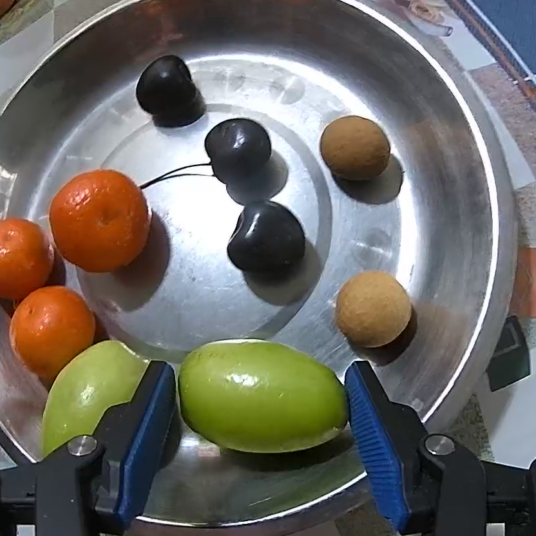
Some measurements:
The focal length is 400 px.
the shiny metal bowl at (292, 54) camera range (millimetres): 161
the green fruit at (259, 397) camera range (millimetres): 101
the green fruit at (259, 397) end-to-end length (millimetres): 47
